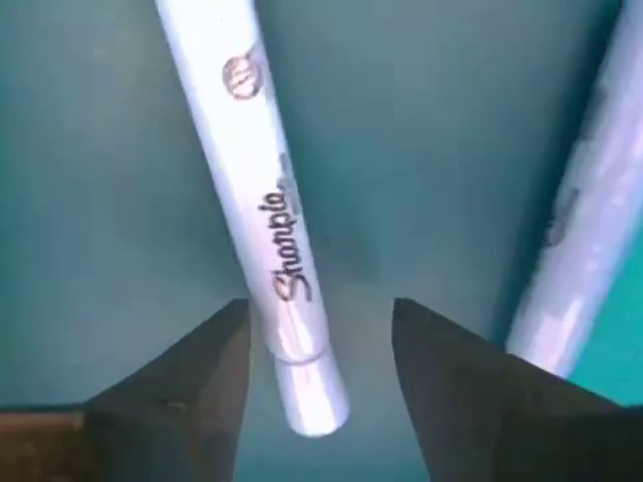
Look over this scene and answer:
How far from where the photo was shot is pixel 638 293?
0.131 meters

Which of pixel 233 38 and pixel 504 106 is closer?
pixel 233 38

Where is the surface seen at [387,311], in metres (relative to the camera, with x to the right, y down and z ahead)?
(0.019, 0.020, 0.127)

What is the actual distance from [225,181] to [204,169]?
0.017m

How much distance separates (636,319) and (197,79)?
13.9cm

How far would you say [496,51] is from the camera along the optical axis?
0.338ft

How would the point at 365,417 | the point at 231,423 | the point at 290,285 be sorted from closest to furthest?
the point at 231,423 → the point at 290,285 → the point at 365,417

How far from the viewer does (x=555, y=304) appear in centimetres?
11.6

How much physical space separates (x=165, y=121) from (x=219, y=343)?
56 millimetres

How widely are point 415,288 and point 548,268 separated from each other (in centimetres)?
3.3

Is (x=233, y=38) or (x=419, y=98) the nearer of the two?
(x=233, y=38)

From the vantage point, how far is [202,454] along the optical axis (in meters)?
0.063

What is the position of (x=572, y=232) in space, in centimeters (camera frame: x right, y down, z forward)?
(6.0, -0.2, 10.9)

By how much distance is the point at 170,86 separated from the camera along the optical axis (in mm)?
98

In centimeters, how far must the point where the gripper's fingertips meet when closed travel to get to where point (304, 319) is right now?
0.6

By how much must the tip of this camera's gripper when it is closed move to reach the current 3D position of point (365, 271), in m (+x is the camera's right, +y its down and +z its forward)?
(0.011, -0.011, 0.011)

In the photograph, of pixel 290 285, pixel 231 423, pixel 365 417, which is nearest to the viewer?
pixel 231 423

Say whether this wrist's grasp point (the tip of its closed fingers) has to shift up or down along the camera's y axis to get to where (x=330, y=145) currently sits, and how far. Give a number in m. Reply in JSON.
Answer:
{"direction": "up", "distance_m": 0.043}

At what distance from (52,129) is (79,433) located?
0.296ft

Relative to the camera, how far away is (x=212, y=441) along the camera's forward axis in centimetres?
6.8

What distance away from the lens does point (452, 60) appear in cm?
10.3

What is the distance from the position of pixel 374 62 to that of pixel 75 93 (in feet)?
0.229

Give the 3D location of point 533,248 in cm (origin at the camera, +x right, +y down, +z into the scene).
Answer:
(5.8, 0.2, 12.4)

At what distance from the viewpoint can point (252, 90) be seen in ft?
0.284

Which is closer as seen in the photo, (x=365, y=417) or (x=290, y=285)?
(x=290, y=285)

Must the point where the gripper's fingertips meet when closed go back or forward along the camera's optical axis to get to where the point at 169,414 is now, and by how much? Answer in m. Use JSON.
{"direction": "back", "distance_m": 0.057}

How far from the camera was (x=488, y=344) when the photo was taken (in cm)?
8.2
